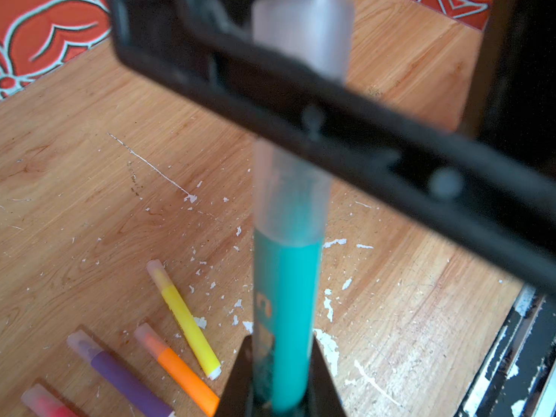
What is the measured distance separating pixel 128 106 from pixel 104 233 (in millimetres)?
201

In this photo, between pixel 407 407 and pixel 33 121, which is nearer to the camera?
pixel 407 407

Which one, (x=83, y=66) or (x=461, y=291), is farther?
(x=83, y=66)

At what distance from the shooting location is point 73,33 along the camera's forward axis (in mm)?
423

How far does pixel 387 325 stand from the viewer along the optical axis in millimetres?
268

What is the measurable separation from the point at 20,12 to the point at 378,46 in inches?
22.28

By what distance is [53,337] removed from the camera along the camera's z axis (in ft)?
0.870

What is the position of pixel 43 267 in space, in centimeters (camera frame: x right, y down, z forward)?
(-27.8, 6.5, 29.4)

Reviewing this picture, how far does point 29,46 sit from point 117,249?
366mm

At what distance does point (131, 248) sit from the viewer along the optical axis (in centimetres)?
30.3

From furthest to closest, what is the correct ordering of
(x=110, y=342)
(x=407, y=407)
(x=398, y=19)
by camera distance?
(x=398, y=19) → (x=110, y=342) → (x=407, y=407)

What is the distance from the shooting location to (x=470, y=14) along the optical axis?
50.8 cm

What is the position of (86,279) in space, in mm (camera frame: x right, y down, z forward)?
(-222, 77, 289)

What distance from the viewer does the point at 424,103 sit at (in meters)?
0.388

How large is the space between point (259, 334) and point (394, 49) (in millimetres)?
514

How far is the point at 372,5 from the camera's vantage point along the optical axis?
491mm

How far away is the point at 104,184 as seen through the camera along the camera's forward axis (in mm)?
339
